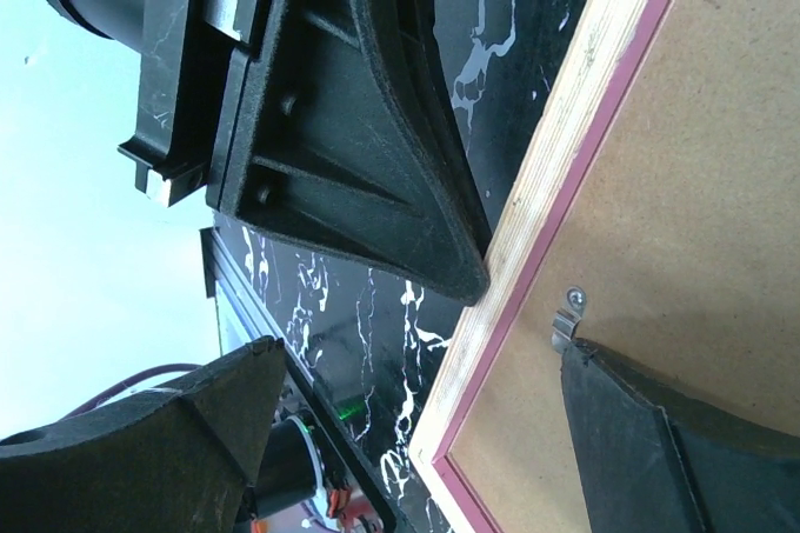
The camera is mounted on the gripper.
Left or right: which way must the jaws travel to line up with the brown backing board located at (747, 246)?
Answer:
Right
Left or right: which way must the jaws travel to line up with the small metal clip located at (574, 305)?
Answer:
Right
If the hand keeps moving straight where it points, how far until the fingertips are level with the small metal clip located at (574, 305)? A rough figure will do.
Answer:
1 centimetre
